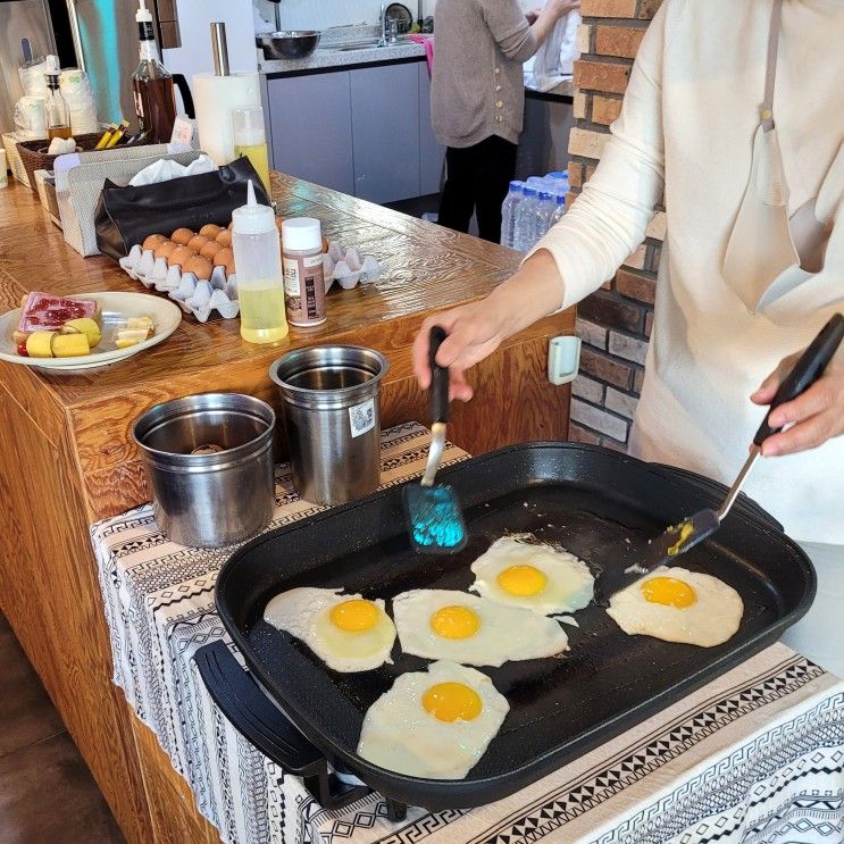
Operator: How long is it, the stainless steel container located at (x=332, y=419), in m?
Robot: 0.16 m
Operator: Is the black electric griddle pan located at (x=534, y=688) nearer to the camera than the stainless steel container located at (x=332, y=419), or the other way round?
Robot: The black electric griddle pan
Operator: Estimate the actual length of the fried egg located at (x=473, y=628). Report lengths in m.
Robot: 0.16 m
